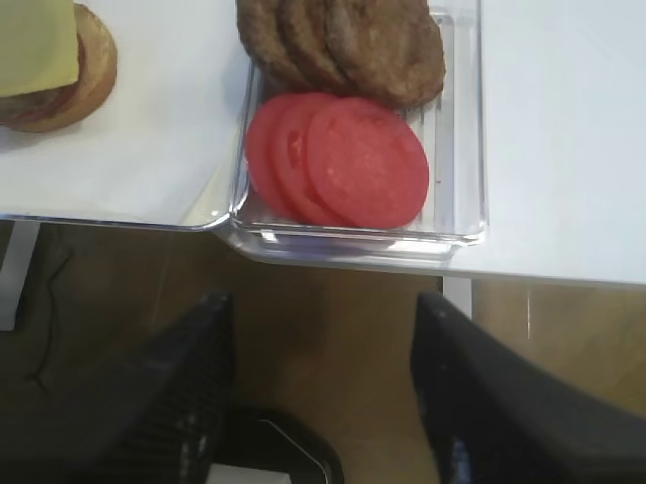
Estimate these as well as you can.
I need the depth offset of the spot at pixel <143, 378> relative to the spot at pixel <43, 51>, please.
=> -0.217 m
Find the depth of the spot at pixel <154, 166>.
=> 0.315 m
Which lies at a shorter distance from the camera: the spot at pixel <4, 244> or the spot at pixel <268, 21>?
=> the spot at pixel <268, 21>
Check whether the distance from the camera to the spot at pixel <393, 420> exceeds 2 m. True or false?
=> false
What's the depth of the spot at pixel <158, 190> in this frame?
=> 0.310 m
